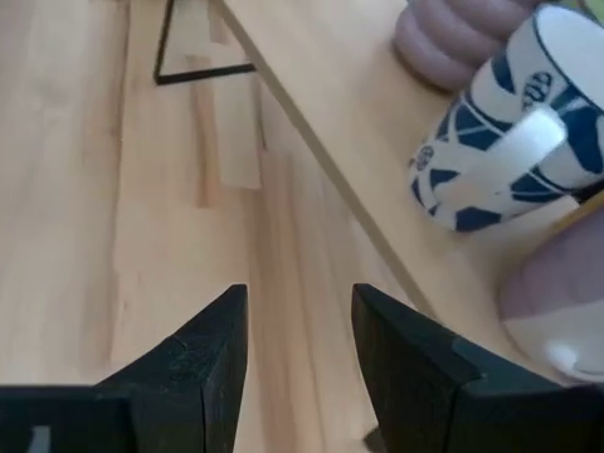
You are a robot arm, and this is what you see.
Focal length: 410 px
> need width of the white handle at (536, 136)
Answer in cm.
1.8 centimetres.
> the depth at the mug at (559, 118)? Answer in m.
0.174 metres.
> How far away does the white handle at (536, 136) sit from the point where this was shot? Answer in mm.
168 millimetres.
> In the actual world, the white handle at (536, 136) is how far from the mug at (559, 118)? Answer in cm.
1.7 centimetres.
